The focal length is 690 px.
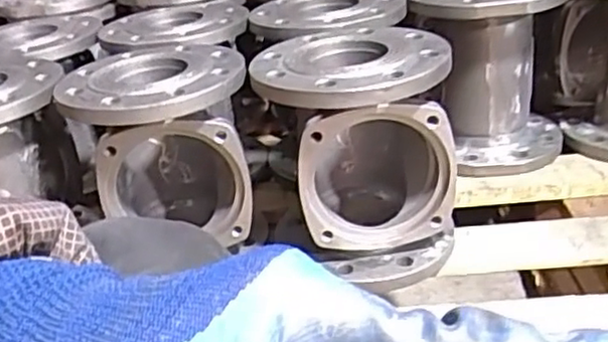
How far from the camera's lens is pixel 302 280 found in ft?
0.604

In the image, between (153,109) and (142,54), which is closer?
(153,109)

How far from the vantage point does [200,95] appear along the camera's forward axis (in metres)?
0.637

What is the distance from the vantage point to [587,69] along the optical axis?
912mm

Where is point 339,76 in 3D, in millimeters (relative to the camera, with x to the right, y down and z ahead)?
(32, -86, 627)

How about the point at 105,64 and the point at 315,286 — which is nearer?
the point at 315,286

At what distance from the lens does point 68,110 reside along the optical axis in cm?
63.7

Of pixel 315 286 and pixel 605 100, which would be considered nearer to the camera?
pixel 315 286

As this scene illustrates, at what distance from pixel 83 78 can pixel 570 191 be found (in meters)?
0.578

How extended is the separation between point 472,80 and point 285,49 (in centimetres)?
27.3

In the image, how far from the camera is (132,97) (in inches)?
24.84

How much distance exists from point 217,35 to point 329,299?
2.185 ft

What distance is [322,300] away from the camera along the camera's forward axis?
0.598 feet

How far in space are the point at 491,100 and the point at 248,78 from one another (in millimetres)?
353

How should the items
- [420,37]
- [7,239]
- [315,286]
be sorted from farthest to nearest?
[420,37] > [7,239] > [315,286]

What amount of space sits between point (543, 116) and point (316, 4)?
1.167ft

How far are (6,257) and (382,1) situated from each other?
69.9 cm

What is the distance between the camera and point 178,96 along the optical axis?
2.085 feet

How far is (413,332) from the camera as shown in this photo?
0.589ft

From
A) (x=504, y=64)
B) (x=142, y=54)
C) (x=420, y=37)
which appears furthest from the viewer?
(x=504, y=64)

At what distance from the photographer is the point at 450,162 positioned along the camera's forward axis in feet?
2.222

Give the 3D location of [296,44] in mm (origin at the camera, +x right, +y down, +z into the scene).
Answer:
(-8, -134, 730)

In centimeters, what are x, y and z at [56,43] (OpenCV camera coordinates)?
(-30.4, -15.7, 82.7)
